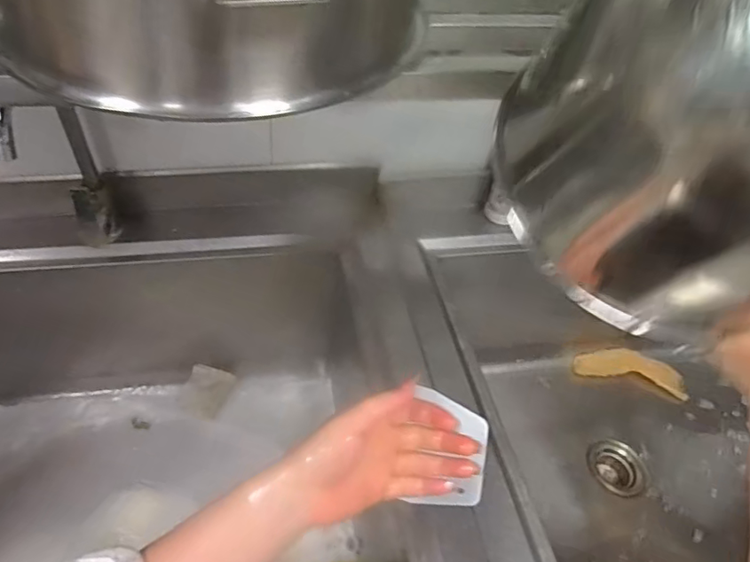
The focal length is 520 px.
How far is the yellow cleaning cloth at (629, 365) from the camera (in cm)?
119.7
